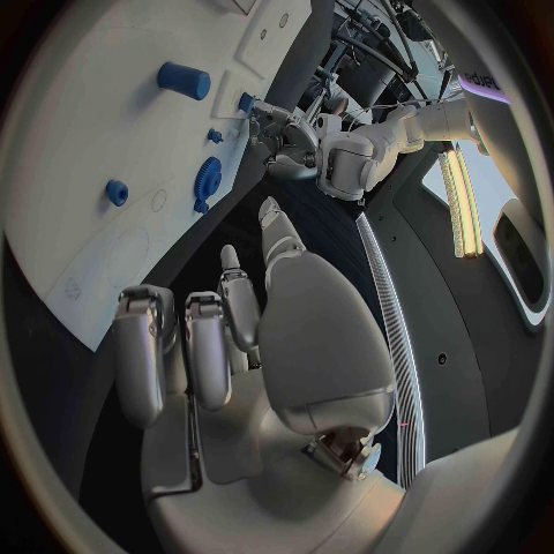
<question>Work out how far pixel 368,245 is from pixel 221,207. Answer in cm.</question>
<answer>222.5 centimetres</answer>
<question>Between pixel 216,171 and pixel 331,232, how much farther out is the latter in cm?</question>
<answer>130.6 centimetres</answer>
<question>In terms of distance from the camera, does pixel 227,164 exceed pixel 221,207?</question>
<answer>no</answer>
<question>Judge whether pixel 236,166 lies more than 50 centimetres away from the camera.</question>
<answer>no</answer>
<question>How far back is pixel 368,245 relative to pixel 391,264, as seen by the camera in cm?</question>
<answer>35.9 centimetres</answer>
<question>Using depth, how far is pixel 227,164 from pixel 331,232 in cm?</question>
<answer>144.3 centimetres</answer>
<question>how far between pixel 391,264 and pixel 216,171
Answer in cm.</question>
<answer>213.5 centimetres</answer>
